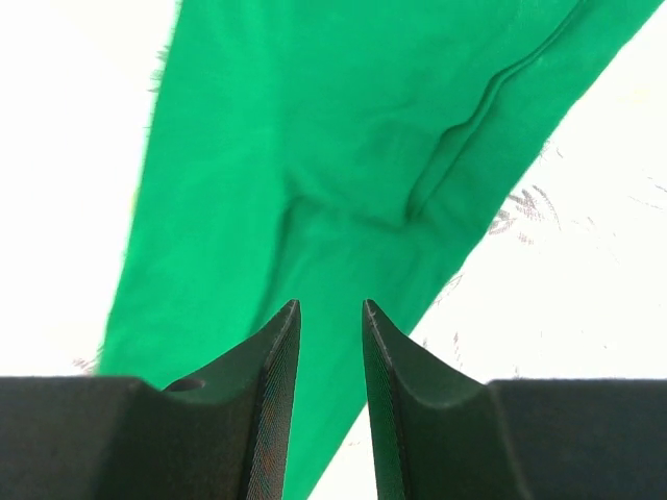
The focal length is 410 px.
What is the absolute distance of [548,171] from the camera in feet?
0.699

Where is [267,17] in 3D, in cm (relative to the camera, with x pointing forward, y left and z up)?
(24.2, 4.0, 14.1)

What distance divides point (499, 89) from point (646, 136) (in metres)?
0.073

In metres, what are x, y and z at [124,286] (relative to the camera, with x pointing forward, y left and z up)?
(0.332, 0.171, -0.026)

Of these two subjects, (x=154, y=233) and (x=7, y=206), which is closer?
(x=154, y=233)

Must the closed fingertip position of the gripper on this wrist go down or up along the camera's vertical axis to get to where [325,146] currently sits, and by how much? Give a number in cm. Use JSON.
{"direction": "up", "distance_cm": 8.3}

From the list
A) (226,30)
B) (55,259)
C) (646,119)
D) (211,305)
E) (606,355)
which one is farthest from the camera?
(55,259)

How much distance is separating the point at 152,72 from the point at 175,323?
18.4 cm

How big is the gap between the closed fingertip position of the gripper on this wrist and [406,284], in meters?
0.105

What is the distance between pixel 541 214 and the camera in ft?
0.716

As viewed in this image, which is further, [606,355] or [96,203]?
[96,203]

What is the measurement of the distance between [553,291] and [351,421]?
15.9 centimetres

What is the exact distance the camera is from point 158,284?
31.2 centimetres

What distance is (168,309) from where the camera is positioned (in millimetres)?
311

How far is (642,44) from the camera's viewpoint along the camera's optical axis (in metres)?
0.189

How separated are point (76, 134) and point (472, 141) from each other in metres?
0.306

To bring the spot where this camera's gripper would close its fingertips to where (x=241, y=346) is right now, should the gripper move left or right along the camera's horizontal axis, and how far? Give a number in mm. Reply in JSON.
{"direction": "left", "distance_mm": 21}

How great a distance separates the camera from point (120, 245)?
1.102 feet

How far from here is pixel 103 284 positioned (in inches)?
13.88

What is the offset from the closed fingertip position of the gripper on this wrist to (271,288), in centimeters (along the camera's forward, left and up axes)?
(12.4, 4.0, -0.3)

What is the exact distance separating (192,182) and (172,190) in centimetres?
2.0

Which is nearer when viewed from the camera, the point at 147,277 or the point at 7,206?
the point at 147,277

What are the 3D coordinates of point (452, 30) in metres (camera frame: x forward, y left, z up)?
(0.207, -0.061, 0.114)

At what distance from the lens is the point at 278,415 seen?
9.3 cm

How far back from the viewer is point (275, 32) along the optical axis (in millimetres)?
241

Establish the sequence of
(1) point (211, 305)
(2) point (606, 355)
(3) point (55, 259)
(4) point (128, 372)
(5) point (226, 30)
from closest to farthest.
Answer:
(2) point (606, 355) < (5) point (226, 30) < (1) point (211, 305) < (4) point (128, 372) < (3) point (55, 259)

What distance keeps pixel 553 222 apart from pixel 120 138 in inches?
12.08
